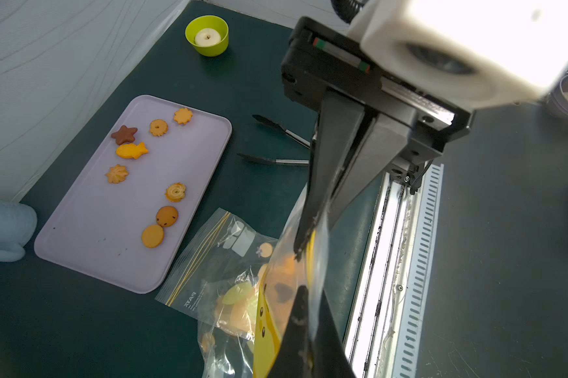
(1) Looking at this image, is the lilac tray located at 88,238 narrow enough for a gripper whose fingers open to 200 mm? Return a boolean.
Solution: false
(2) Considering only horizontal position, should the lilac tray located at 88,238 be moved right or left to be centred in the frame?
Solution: right
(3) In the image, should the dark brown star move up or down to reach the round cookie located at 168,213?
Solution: down
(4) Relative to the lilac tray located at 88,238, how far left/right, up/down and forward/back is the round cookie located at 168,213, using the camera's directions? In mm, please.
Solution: 149 mm right / 46 mm up / 19 mm forward
